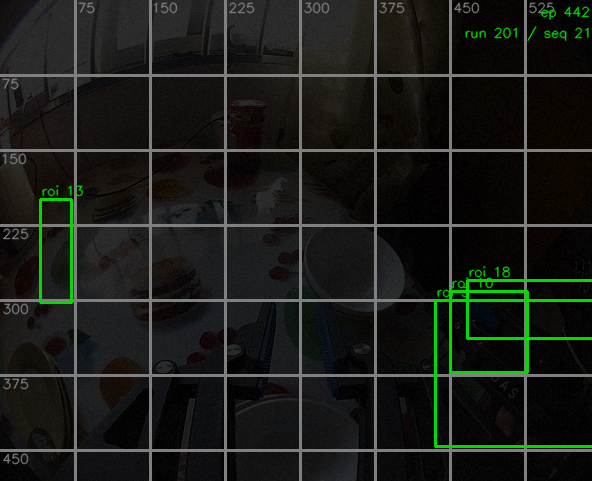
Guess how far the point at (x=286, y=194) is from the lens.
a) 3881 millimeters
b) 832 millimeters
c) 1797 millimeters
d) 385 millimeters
d

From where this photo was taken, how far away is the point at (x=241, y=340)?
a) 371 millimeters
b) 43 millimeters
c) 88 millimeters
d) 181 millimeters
c

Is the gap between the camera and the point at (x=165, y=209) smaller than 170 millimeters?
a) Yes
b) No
b

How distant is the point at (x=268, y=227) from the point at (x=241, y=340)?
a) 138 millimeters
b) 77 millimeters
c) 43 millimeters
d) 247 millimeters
d

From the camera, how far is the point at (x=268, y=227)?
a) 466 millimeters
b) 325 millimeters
b

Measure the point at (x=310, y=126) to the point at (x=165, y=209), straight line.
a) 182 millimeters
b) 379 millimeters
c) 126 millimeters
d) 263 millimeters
b

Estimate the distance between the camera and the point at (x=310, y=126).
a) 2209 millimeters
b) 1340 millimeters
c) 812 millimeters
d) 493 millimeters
d

